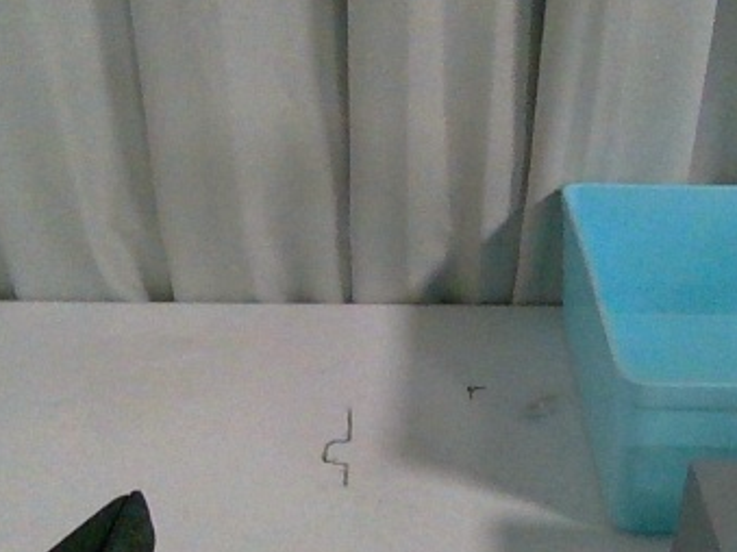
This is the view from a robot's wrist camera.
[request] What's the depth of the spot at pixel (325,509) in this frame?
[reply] 0.472 m
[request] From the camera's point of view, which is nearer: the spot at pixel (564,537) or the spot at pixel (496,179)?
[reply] The spot at pixel (564,537)
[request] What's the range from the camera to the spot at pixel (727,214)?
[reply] 0.590 m
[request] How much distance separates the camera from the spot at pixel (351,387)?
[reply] 0.568 m
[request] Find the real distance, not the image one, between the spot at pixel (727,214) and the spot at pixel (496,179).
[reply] 0.161 m
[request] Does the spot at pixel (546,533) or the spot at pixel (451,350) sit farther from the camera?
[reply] The spot at pixel (451,350)
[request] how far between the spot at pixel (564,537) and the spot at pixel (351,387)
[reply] 0.180 m
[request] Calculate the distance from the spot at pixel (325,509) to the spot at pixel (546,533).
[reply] 0.120 m
